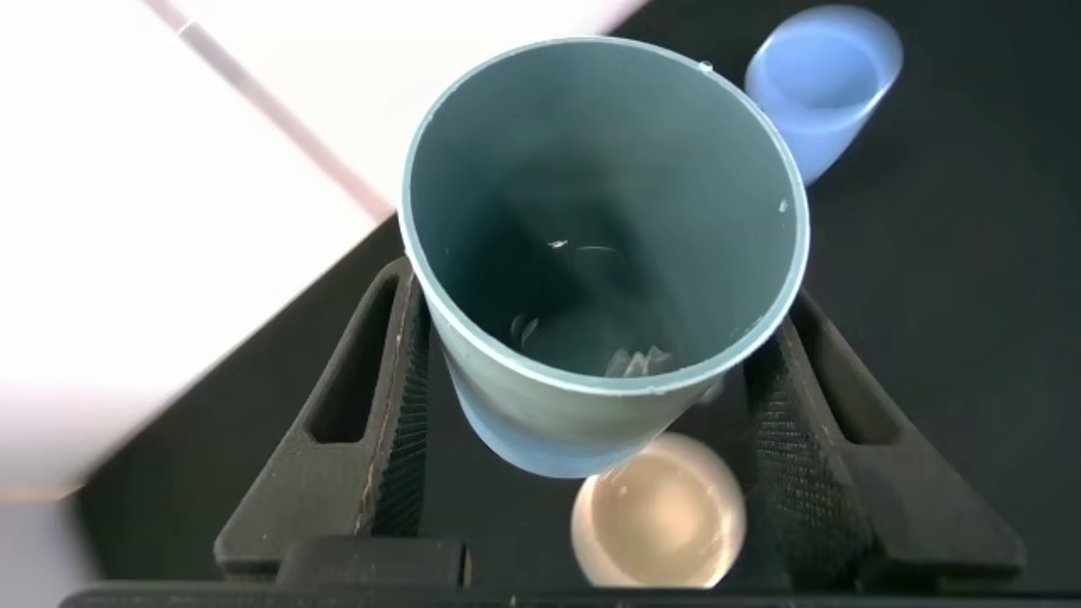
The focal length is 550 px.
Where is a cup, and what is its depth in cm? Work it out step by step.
Position in the image: (823, 68)
Edges: (767, 39), (867, 119)
Span in pixels = √((867 − 767)² + (119 − 39)²) = 128 px
Actual span ≈ 8.0 cm
Distance from the camera = focal length × actual span / span in pixels = 550 × 8.0 / 128 = 34.4 cm
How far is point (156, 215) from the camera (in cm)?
36.8
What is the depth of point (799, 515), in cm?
8.7
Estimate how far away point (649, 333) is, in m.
0.155
